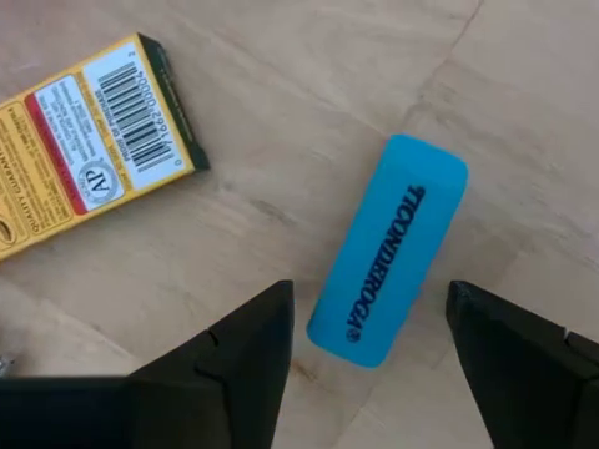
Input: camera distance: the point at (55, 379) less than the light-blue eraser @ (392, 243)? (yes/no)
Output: yes
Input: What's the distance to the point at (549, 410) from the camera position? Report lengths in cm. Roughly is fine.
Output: Maybe 6 cm.
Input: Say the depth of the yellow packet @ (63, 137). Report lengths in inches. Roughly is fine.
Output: That's 4 in.
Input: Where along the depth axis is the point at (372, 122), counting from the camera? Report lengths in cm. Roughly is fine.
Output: Somewhere near 11 cm.
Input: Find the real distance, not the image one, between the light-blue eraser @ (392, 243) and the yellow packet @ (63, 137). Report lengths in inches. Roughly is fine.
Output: roughly 3 in
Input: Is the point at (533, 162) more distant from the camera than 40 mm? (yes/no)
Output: yes
